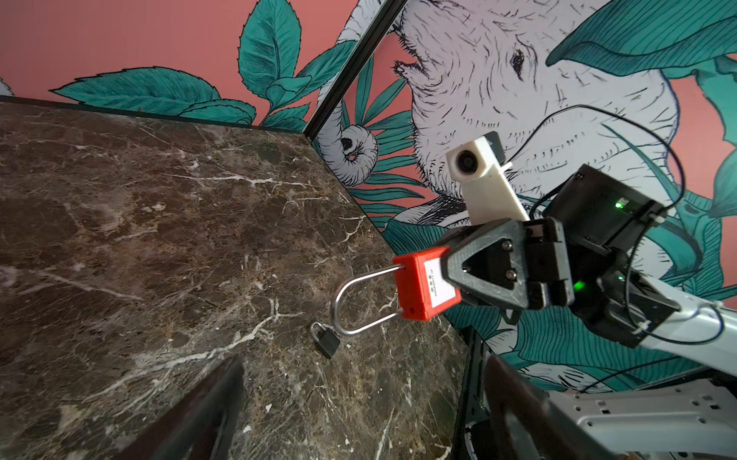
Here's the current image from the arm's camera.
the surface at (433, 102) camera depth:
0.66 m
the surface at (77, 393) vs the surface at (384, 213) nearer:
the surface at (77, 393)
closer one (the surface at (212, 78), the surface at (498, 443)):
the surface at (498, 443)
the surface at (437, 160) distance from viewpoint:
0.68 m
